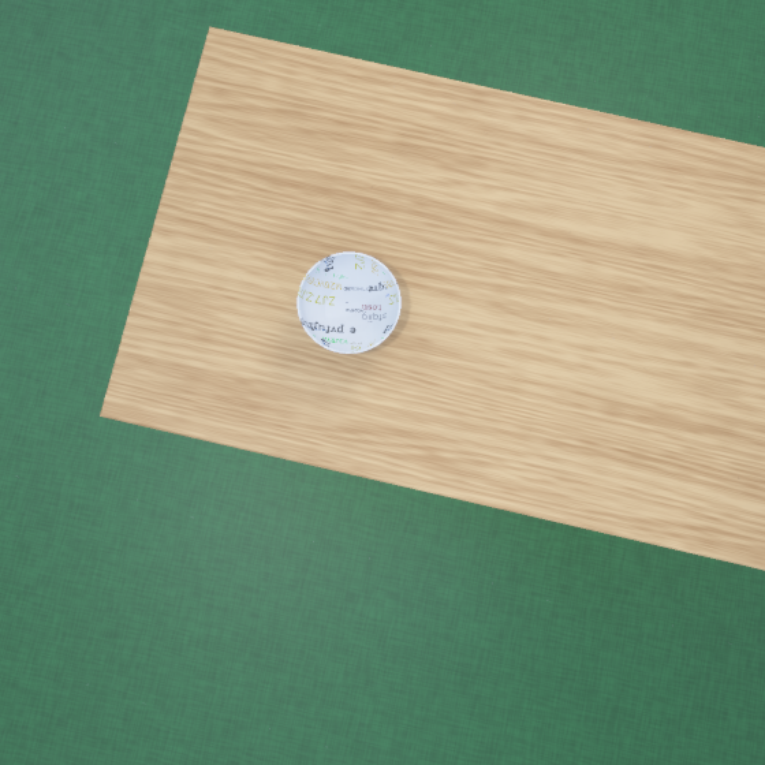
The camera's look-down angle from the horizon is 83 degrees.
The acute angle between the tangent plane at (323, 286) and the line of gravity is 48 degrees.
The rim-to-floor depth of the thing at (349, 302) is 38 millimetres.
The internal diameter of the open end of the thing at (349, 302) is 120 millimetres.
